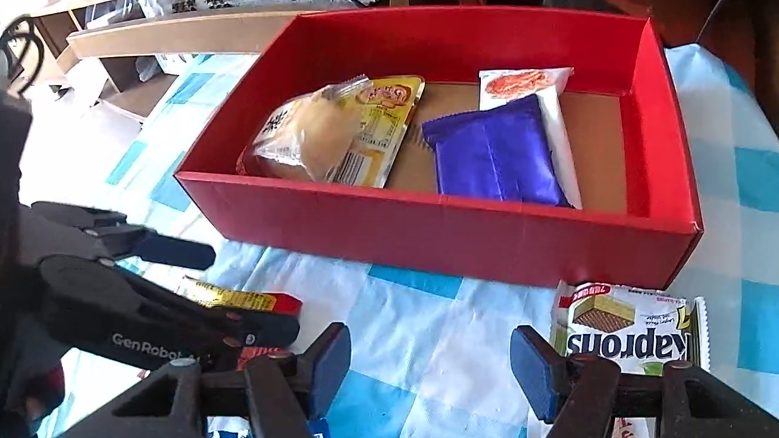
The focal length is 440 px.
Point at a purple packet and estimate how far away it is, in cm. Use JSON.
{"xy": [489, 154], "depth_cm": 25.6}
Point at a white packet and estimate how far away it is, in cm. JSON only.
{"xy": [502, 87], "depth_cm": 29.6}
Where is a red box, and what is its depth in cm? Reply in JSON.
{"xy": [641, 245], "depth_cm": 18.0}
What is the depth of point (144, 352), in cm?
13.1
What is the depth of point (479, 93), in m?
0.33
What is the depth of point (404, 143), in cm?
30.9
